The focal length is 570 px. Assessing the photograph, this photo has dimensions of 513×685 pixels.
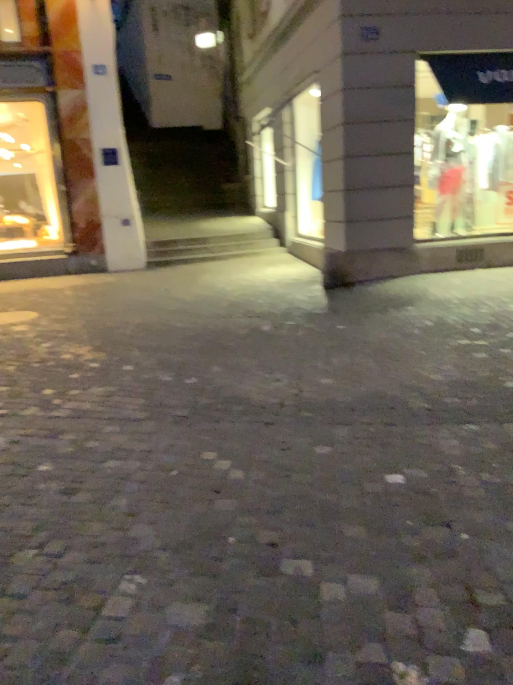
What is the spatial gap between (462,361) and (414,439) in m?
1.38

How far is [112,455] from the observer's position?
115 inches

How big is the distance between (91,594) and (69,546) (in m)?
0.33

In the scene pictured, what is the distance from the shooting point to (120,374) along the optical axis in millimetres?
4242

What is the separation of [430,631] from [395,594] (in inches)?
6.8

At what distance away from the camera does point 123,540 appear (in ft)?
7.09

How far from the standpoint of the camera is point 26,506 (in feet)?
8.10

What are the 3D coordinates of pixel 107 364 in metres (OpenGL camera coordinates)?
(-1.17, -0.23, -4.51)

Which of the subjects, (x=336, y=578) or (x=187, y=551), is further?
(x=187, y=551)

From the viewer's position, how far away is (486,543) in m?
2.05

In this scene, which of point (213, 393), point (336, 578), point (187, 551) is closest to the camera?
point (336, 578)

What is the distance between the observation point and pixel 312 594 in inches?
71.9

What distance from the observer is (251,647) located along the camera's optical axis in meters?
1.62

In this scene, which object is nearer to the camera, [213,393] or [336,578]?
[336,578]

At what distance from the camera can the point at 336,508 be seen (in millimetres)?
2320

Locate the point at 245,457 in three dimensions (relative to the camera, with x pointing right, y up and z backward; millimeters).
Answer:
(-47, -605, -2828)

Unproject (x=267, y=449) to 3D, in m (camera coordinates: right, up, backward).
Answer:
(0.06, -0.58, -2.91)

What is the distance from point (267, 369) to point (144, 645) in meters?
2.65

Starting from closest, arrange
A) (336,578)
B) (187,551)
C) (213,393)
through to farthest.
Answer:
(336,578)
(187,551)
(213,393)

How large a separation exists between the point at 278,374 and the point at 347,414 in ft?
2.83

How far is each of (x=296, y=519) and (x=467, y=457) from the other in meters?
0.96

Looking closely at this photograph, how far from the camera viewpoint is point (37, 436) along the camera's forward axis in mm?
3211
